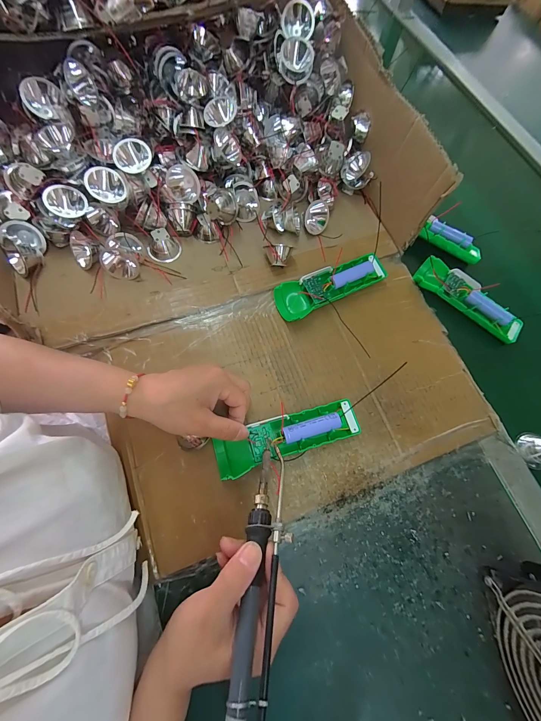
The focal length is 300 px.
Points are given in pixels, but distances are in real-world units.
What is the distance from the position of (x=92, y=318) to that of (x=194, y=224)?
0.585ft

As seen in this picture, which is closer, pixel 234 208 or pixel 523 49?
pixel 234 208

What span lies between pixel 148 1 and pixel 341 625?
658 mm

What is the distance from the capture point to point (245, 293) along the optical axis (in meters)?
0.39

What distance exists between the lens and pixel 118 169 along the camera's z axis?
341 millimetres

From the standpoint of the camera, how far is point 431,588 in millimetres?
296

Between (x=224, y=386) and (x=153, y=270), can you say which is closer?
(x=224, y=386)

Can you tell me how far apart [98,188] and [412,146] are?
1.225ft

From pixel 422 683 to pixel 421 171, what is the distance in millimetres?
530

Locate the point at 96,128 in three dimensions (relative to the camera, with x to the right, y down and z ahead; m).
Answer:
(-0.207, -0.276, 0.352)

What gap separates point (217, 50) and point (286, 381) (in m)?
0.42

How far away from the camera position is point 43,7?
27.5cm

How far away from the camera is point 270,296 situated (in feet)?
1.29

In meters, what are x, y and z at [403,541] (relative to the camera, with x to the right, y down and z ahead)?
(0.140, 0.190, 0.312)

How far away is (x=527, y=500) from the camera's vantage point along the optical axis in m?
0.32

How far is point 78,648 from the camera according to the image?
0.17 metres

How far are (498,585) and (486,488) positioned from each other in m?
0.09

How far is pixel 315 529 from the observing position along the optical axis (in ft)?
1.03

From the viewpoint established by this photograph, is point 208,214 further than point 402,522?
Yes

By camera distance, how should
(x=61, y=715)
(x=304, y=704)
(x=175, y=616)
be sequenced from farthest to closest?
(x=304, y=704) → (x=175, y=616) → (x=61, y=715)

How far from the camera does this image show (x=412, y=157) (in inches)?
14.23

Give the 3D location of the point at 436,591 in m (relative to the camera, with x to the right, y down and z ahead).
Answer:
(0.166, 0.230, 0.295)

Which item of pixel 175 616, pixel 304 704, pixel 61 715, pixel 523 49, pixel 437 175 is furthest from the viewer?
pixel 523 49
